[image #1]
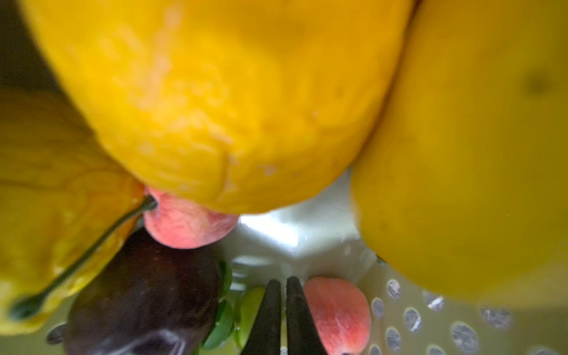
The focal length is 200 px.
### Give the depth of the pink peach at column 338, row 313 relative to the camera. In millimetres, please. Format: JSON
{"estimate_mm": 107}

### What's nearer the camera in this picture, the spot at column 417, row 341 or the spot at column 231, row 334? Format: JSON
{"estimate": "spot at column 417, row 341"}

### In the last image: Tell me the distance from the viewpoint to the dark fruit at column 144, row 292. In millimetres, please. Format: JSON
{"estimate_mm": 73}

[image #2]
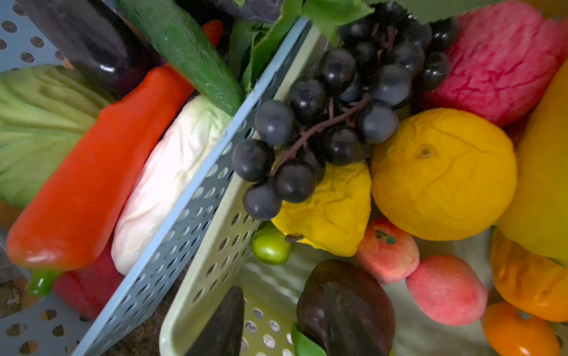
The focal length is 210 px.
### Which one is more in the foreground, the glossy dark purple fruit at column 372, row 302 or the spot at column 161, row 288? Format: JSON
{"estimate": "glossy dark purple fruit at column 372, row 302"}

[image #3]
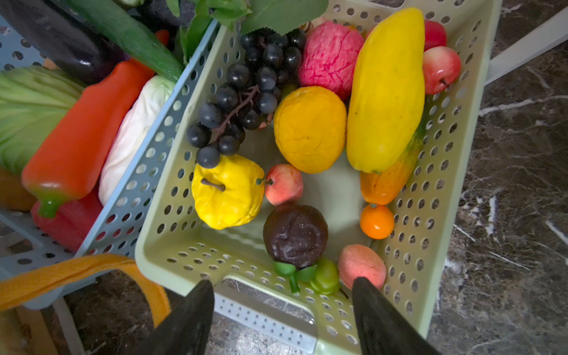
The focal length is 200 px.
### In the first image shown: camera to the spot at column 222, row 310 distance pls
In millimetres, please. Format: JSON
{"estimate_mm": 100}

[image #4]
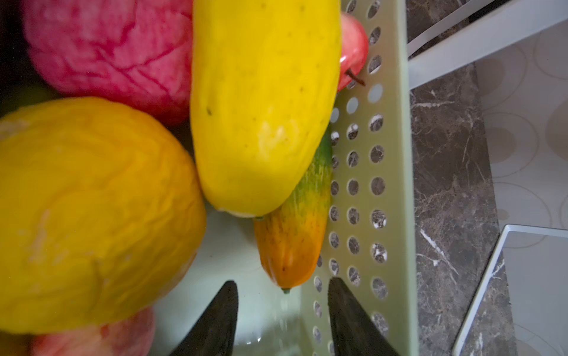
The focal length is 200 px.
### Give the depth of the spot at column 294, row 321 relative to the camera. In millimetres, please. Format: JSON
{"estimate_mm": 144}

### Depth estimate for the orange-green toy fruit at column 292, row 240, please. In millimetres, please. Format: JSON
{"estimate_mm": 103}

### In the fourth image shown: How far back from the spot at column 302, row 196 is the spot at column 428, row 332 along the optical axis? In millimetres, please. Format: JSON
{"estimate_mm": 104}

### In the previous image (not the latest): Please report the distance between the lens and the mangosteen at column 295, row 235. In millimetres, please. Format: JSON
{"estimate_mm": 166}

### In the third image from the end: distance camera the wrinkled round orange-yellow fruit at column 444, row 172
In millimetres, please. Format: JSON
{"estimate_mm": 100}

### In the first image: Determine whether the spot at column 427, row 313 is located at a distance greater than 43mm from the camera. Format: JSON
{"estimate": true}

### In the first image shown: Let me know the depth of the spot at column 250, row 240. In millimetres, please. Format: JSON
{"estimate_mm": 119}

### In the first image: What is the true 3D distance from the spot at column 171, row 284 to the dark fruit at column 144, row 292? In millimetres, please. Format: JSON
{"estimate_mm": 9}

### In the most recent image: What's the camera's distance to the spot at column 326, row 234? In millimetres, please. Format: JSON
{"estimate_mm": 129}

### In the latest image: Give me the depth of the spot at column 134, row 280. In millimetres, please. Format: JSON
{"estimate_mm": 58}

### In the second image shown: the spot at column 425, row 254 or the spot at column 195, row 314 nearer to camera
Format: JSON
{"estimate": "spot at column 195, row 314"}

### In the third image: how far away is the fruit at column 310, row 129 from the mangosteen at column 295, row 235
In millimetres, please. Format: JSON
{"estimate_mm": 83}

